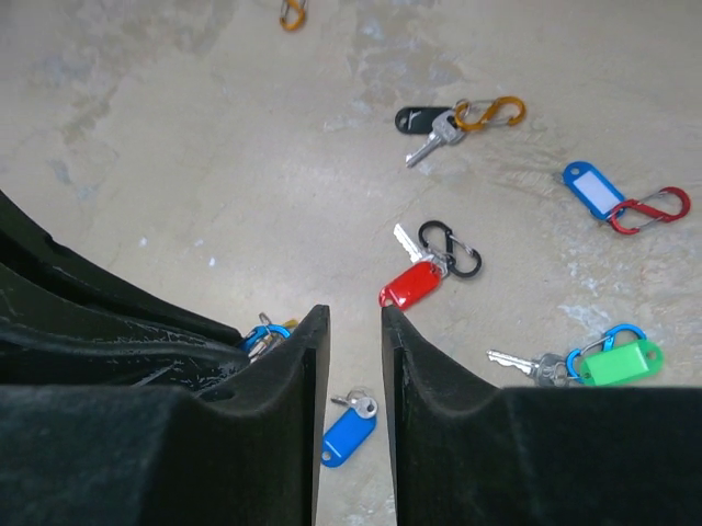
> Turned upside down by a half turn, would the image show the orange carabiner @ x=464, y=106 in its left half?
Yes.
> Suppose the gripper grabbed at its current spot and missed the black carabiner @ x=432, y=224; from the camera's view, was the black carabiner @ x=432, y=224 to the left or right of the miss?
Right.
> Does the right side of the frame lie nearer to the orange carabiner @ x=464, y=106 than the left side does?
Yes.
